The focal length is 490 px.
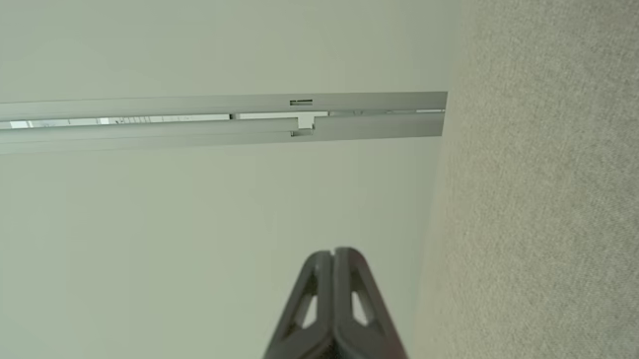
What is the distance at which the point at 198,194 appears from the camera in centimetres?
73.8

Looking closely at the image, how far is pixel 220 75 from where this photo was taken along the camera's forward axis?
66.8 centimetres

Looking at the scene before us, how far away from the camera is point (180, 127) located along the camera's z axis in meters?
0.69

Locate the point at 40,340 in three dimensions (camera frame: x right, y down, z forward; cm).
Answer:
(-49.3, 28.5, 83.3)

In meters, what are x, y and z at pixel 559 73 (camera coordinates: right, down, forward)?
(0.112, -0.049, 0.233)

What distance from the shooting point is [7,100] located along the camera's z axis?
655mm

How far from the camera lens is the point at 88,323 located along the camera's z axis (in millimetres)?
821

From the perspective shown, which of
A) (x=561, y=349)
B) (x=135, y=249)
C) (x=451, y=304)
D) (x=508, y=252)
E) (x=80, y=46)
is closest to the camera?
(x=561, y=349)

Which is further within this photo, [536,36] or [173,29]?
[173,29]

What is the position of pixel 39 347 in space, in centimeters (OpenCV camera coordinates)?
(-50.0, 30.1, 84.1)

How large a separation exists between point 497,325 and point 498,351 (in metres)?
0.02

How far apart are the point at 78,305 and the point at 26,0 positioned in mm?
476

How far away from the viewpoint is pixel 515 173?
0.903ft

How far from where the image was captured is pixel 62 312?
0.81 meters

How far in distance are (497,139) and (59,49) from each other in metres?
0.57

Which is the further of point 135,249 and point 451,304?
point 135,249

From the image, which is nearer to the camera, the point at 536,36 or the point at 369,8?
the point at 536,36

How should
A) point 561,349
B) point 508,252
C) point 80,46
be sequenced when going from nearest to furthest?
1. point 561,349
2. point 508,252
3. point 80,46

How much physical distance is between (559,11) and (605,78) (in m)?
0.05

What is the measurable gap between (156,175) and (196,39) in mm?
205

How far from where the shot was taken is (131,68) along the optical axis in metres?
0.65

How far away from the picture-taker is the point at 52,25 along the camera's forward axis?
0.62 meters

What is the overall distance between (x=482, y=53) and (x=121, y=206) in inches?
23.09
